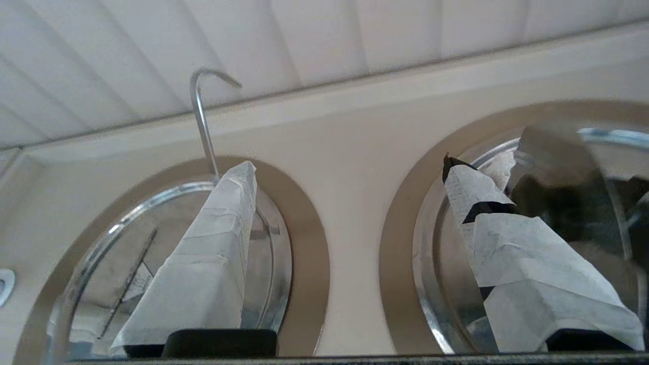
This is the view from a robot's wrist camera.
the lid at pixel [456, 284] range from camera: 24.3 cm.
lens-to-point at [150, 207] distance: 38.2 cm.
the point at [494, 80] depth (from camera): 34.0 cm.
the point at [146, 51]–the lid at pixel [456, 284] distance: 38.5 cm.
